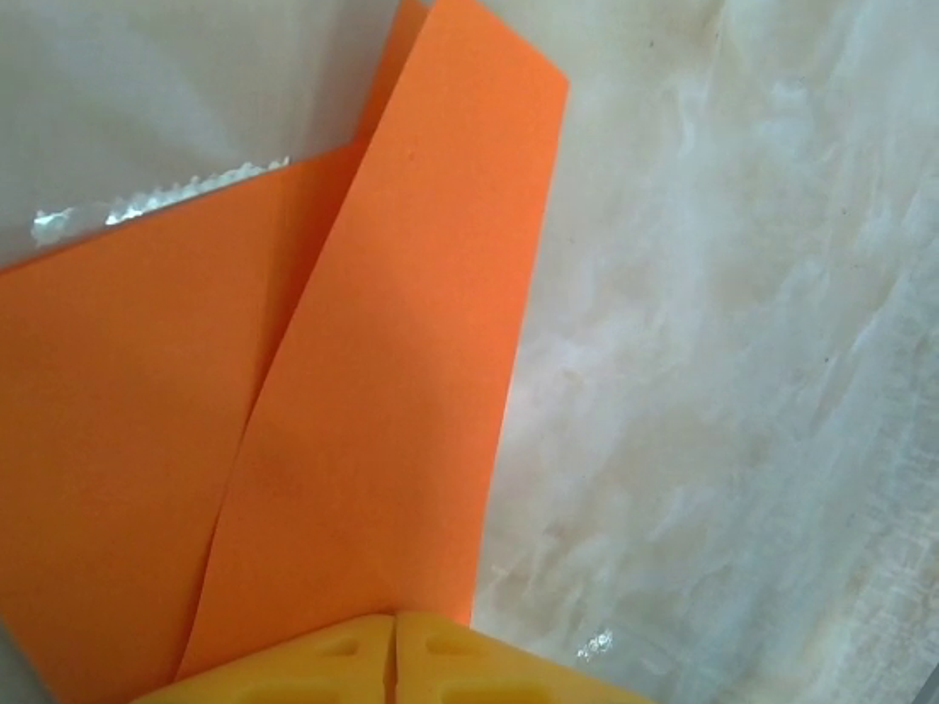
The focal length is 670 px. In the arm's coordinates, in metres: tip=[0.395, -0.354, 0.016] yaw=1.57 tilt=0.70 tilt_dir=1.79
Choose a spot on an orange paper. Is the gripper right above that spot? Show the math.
Orange paper: pixel (354, 507)
Spot straight below the gripper: (389, 642)
Offset right in the image ≈ -0.007 m
Offset up in the image ≈ 0.024 m
Image right, in the arm's axes = (cos(yaw), sin(yaw)) = (cos(1.57), sin(1.57)) = (0.001, 1.000)
Image up, in the arm's axes = (-sin(yaw), cos(yaw)) = (-1.000, 0.001)
Move = offset right × image right + offset up × image up = -0.007 × (0.001, 1.000) + 0.024 × (-1.000, 0.001) = (-0.024, -0.007) m
Target = tip + move = (0.395, -0.354) + (-0.024, -0.007) = (0.371, -0.361) m
Length of the move = √((-0.024)² + (-0.007)²) = 0.025 m
Lined up (within 0.02 m)? 0.025 ≥ 0.02, so no
